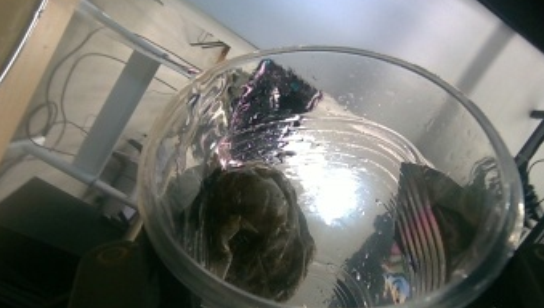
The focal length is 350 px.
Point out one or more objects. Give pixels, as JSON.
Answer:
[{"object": "cup", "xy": [324, 201]}]

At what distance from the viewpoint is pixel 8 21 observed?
12.8 cm

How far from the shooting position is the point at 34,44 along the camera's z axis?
358 mm

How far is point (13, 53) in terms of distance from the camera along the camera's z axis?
0.133 metres

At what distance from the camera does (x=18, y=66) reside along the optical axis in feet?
1.162
